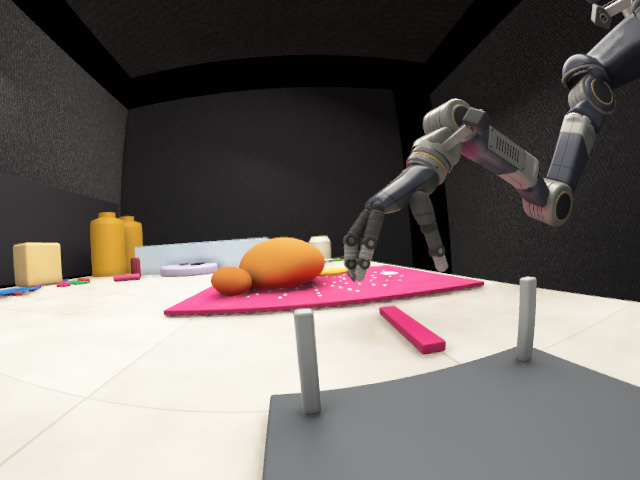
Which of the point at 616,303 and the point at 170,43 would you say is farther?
the point at 170,43

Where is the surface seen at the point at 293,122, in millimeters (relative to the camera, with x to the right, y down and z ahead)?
(-247, -1094, 2547)

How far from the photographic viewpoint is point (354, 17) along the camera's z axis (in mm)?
2047

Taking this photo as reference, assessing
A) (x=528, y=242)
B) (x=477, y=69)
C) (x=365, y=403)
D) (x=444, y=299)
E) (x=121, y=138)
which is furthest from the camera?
(x=121, y=138)

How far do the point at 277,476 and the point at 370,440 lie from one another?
0.046m

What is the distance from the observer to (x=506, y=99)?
1.636 meters

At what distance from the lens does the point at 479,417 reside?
111mm

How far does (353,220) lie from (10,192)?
2599mm

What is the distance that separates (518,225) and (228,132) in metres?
2.544

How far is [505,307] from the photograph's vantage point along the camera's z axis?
34.2cm

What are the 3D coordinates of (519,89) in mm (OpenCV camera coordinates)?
(1373, -1036, 1478)

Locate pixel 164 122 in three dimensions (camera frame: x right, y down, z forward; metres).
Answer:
(-1.529, -1.156, 2.413)

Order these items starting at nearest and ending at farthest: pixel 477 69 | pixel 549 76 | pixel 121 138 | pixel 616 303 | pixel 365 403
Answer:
pixel 365 403, pixel 616 303, pixel 549 76, pixel 477 69, pixel 121 138

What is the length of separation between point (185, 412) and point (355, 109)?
9.360ft

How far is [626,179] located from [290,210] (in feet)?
8.017

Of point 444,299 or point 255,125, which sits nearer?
point 444,299

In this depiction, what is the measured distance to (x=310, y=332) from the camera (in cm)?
13.9

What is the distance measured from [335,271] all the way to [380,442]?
0.763 metres

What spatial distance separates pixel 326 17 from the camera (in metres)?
2.042

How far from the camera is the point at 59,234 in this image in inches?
54.46

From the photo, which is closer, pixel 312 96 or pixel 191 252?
pixel 191 252

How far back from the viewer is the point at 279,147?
252.7 cm

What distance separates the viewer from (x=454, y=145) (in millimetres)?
340
